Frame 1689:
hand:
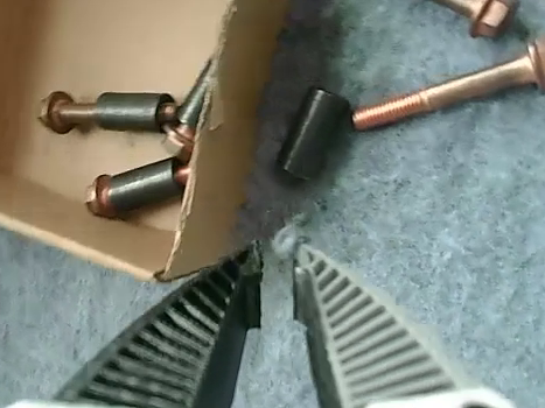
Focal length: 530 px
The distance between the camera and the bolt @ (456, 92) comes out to 184 millimeters.
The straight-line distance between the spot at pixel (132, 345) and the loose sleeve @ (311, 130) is 126 millimeters.
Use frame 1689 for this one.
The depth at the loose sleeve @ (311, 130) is 202 millimeters.
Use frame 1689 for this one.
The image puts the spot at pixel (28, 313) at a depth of 290 millimeters.
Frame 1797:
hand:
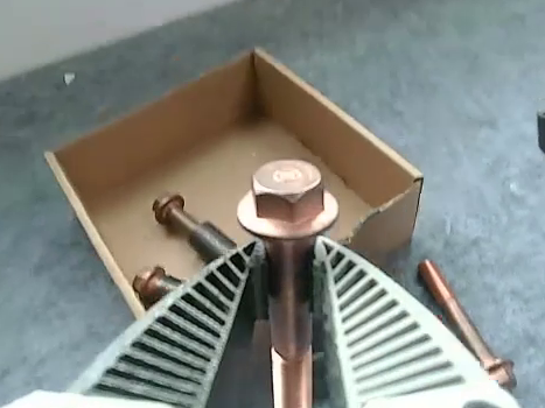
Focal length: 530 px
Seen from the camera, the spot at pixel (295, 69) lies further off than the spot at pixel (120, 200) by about 74 millimeters.
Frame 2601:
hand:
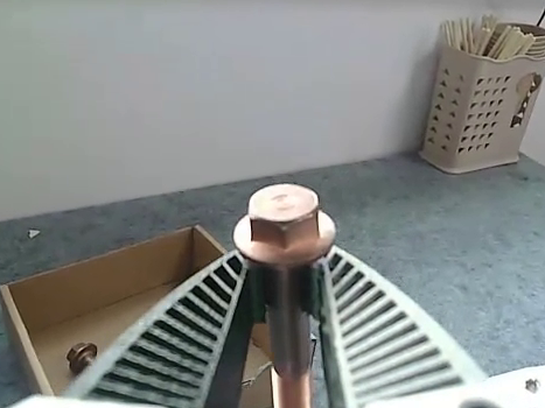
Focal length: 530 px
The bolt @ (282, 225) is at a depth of 114 millimeters.
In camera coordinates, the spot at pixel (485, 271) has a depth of 503 millimeters.
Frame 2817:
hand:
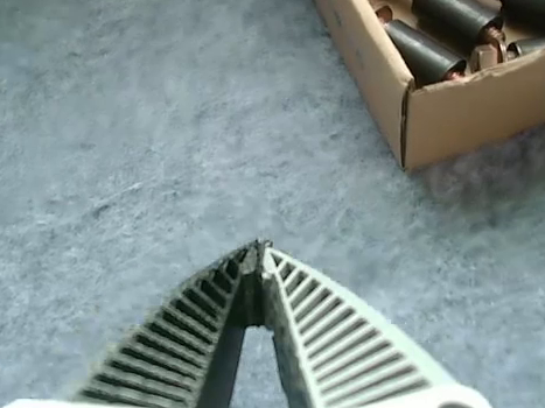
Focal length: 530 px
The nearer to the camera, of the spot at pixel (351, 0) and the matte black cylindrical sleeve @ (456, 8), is the spot at pixel (351, 0).
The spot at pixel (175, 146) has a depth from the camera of 222 millimeters.
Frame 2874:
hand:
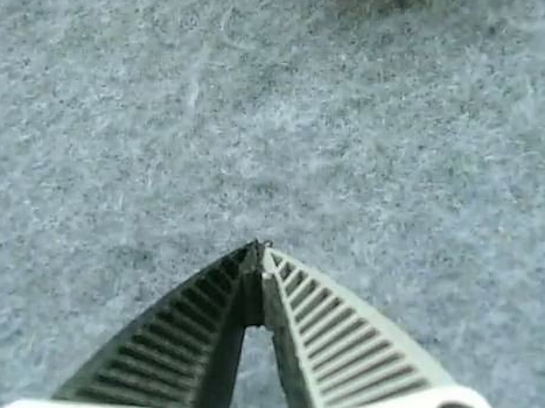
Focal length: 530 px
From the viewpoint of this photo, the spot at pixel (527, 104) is 137 millimeters away.
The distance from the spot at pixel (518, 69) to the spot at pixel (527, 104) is 10 millimeters.
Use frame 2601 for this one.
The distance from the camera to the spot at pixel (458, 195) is 630 millimeters.
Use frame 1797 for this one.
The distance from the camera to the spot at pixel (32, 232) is 336 millimeters.
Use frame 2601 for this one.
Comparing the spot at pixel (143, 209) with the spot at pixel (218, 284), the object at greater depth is the spot at pixel (143, 209).
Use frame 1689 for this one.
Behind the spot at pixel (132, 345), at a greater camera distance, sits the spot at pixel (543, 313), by 86 millimeters.
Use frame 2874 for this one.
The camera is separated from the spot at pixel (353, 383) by 87 millimeters.
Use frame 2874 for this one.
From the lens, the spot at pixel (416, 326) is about 135 millimeters away.
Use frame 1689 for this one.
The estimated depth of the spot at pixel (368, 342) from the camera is 94 millimeters.
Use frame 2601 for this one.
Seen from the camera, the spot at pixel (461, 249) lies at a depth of 530 millimeters.
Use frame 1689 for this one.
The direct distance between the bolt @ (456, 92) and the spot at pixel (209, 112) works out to 88 millimeters.
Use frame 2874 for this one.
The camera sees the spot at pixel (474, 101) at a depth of 140 millimeters.
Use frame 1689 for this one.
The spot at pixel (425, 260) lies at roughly 198 millimeters from the camera.
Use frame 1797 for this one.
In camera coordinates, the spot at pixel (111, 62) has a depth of 440 millimeters.
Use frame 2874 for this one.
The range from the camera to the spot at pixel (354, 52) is 148 millimeters.
